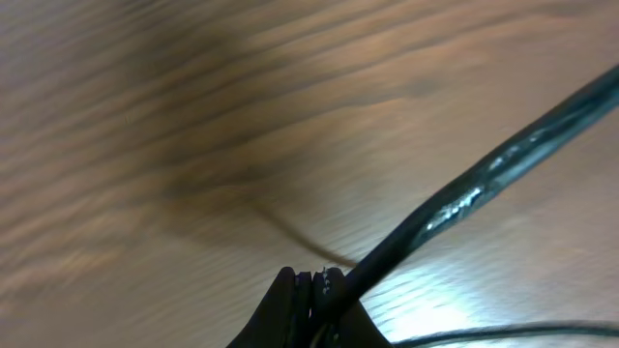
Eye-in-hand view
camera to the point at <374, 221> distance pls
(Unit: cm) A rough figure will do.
16 centimeters

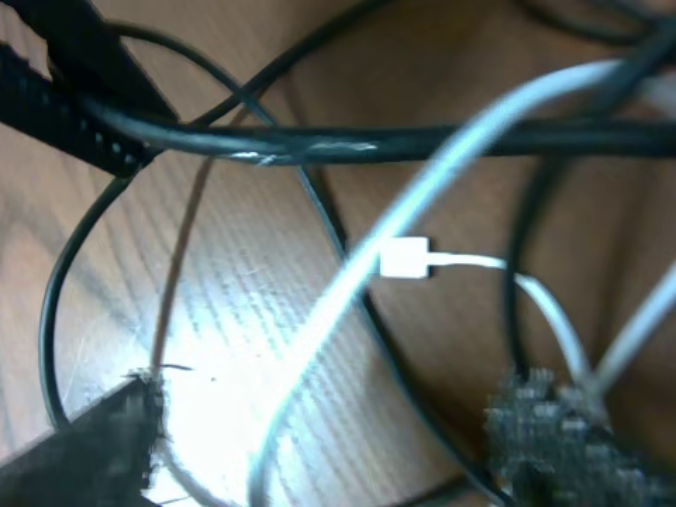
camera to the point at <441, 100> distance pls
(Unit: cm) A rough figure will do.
17 centimeters

